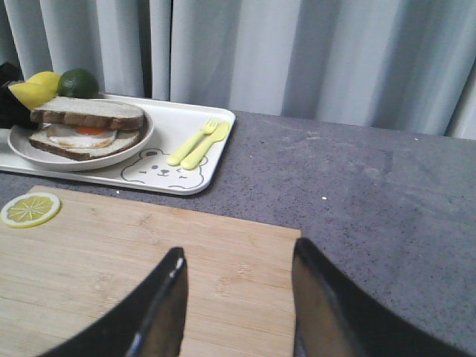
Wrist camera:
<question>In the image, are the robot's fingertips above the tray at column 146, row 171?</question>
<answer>no</answer>
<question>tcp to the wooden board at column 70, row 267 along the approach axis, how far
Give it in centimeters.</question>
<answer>19.4 centimetres</answer>
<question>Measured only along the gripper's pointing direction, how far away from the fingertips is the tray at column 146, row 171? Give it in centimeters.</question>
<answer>37.9 centimetres</answer>
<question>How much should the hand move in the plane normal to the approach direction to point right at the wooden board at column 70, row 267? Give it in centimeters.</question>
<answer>left: 16.0 centimetres, then down: 13.7 centimetres</answer>
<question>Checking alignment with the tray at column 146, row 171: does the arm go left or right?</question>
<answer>left</answer>
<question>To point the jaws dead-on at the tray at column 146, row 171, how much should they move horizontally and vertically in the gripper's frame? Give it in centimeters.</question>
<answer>left: 13.1 centimetres, then down: 11.0 centimetres</answer>
